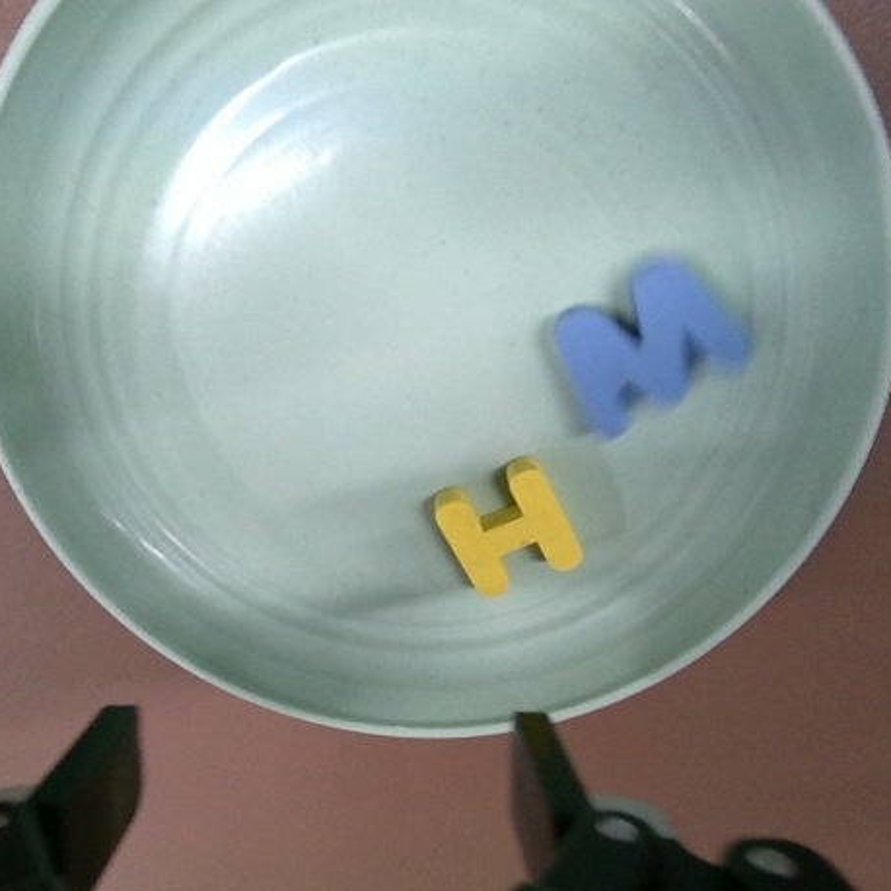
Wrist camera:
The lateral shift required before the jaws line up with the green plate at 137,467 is 53 mm left.
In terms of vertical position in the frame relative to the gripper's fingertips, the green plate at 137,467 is further up.
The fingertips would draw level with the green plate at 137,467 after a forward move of 43 mm.
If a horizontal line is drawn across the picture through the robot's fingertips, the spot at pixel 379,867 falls below it.
